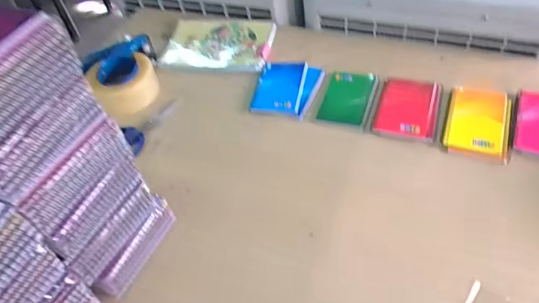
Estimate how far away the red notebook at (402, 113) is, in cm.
71.1
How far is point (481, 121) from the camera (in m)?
0.665
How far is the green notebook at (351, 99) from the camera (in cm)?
75.1
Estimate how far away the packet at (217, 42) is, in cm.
90.3
